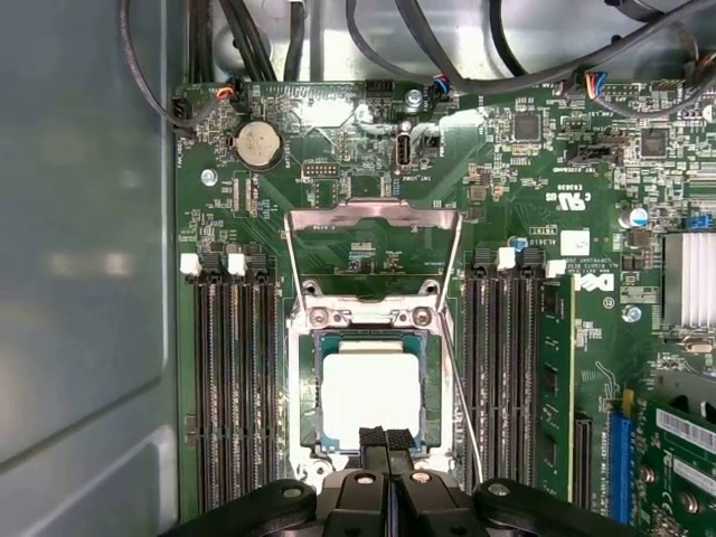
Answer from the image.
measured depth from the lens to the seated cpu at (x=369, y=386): 19.6 centimeters
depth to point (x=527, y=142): 20.2 centimeters
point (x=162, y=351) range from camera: 19.8 centimeters
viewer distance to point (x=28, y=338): 11.9 centimeters
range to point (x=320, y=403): 20.2 centimeters
